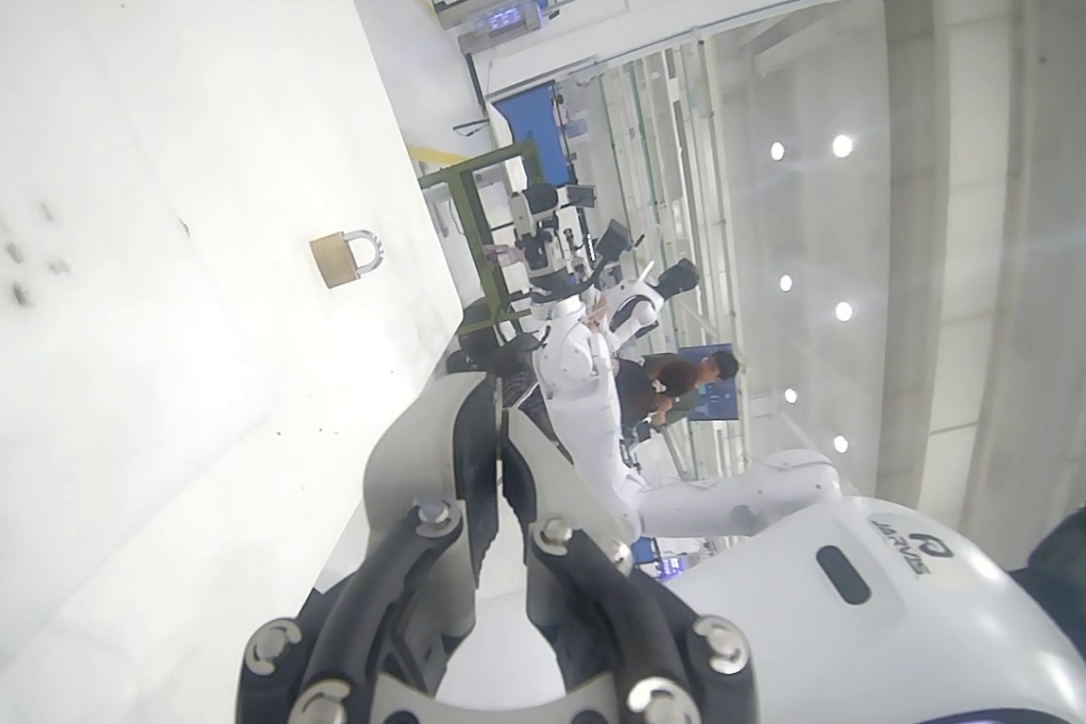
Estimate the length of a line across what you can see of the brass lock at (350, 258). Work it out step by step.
True span ≈ 4.2 cm
Endpoints: (341, 232), (357, 278)
Apparent span = √((357 − 341)² + (278 − 232)²) = 49 px
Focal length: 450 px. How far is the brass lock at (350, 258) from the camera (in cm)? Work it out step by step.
Depth = focal length × true span ÷ apparent span = 450 × 4.2 ÷ 49 = 38.6 cm
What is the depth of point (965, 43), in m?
2.423
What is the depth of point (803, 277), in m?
4.448
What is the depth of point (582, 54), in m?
3.922
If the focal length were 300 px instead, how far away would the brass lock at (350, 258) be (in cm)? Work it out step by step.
Depth = focal length × true span ÷ apparent span = 300 × 4.2 ÷ 49 = 25.7 cm
